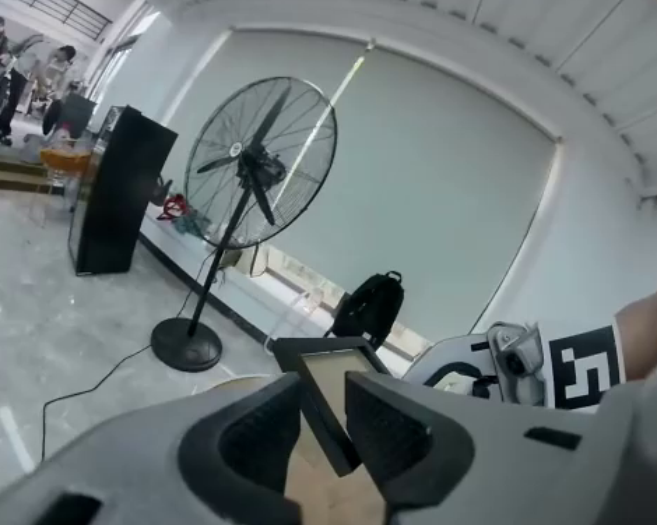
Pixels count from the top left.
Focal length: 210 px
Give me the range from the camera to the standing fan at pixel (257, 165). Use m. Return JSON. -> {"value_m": 0.81}
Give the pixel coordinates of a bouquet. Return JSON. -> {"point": null}
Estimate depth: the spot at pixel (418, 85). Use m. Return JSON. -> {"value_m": 1.32}
